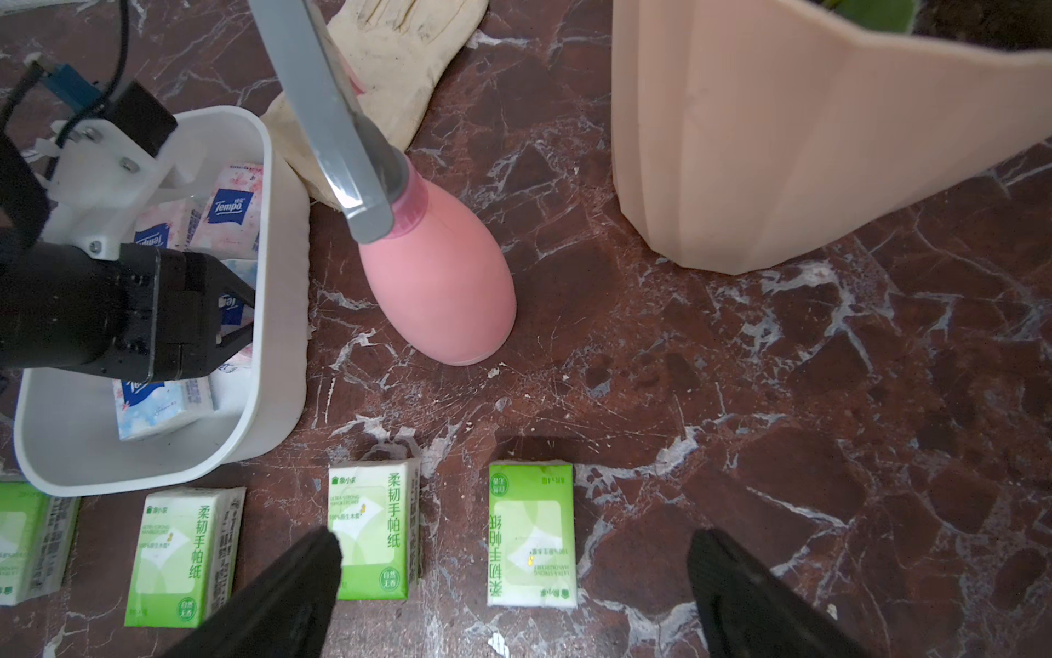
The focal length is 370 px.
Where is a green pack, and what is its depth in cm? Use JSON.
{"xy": [531, 487], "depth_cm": 22.4}
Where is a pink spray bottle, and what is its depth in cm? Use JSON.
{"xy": [433, 259], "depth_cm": 16.6}
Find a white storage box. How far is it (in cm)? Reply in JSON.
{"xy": [261, 391], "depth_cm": 22.3}
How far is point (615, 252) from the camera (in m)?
0.283
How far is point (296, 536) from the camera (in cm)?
26.1
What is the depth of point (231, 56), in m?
0.375
